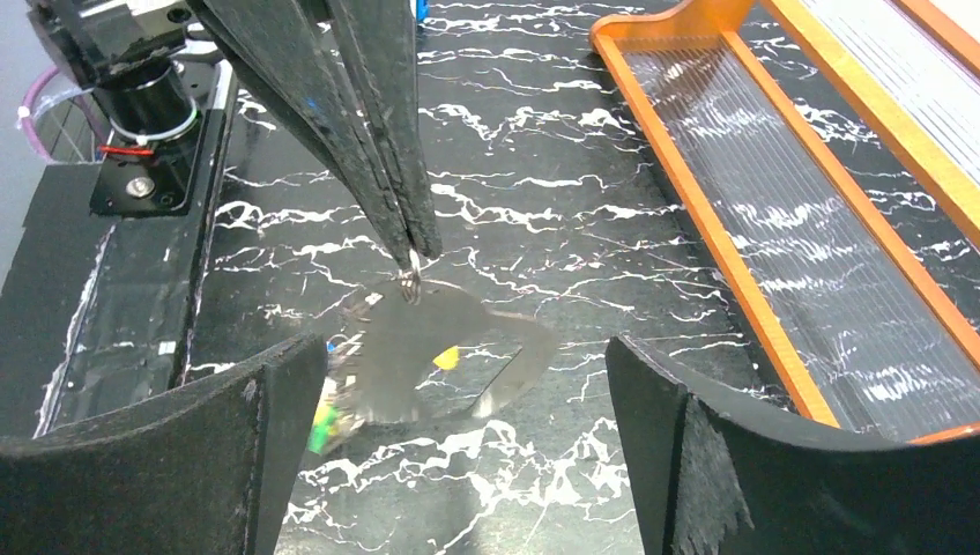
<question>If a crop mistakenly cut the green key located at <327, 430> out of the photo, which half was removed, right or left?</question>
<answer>left</answer>
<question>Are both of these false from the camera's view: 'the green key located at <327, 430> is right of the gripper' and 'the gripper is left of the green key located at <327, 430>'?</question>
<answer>yes</answer>
